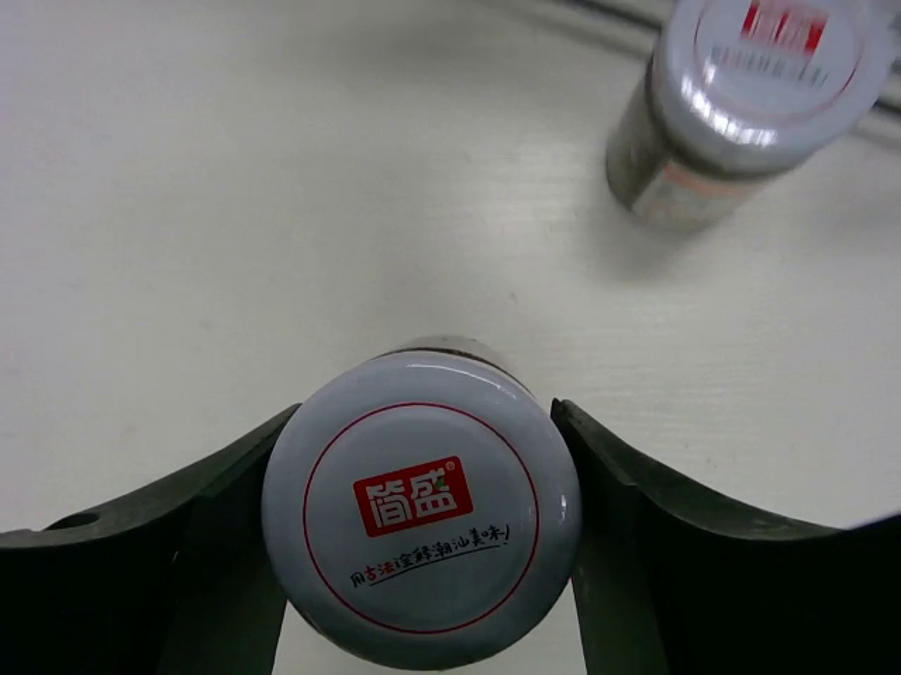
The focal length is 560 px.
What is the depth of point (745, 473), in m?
0.24
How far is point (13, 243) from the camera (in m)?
0.27
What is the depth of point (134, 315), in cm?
26.3
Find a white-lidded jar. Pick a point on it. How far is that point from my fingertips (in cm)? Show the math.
Where the fingertips would meet: at (433, 413), depth ≈ 14.9 cm
White-lidded jar: at (424, 506), depth ≈ 9.4 cm
Forward = object depth − fingertip depth = 9.4 − 14.9 = -5.5 cm
Right of the fingertips ≈ 0.0 cm
Down from the fingertips ≈ 0.9 cm
Distance = √(forward² + right² + down²) = √((-5.5)² + 0.0² + 0.9²) = 5.6 cm
